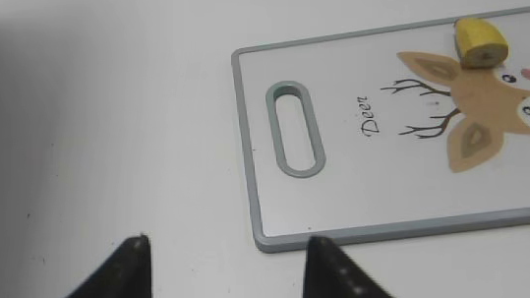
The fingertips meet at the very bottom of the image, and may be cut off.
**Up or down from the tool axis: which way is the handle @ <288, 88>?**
down

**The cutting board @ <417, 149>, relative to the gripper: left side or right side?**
right

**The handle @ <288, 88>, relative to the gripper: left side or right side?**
right

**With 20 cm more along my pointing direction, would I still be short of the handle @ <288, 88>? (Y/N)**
Y

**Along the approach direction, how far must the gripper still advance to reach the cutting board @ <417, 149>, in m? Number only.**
0.266

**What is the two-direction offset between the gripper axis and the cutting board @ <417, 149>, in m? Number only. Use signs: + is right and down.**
(0.158, 0.069)

